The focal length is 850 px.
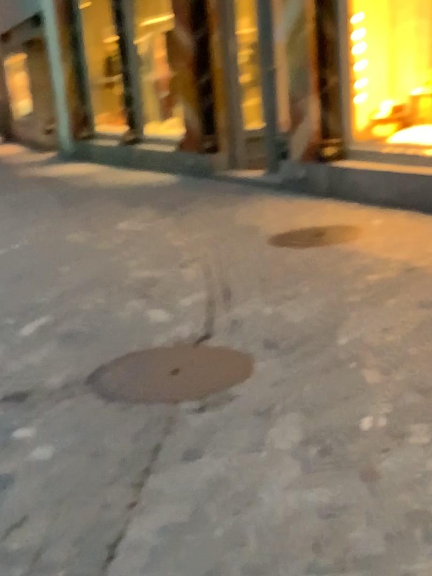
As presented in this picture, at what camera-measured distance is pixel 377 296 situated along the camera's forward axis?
177 inches

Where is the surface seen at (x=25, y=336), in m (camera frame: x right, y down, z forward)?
(-0.96, 0.25, 4.37)

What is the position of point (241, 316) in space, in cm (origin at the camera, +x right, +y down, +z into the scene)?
(13, 15, 446)

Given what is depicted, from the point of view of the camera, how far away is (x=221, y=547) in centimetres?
232

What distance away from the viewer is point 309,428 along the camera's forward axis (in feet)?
9.95

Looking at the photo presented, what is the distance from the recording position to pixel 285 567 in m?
2.19

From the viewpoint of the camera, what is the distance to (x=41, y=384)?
3.71 m

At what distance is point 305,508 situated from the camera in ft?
8.12

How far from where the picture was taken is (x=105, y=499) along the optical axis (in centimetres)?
266

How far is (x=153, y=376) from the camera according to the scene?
372cm

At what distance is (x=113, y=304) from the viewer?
15.9ft
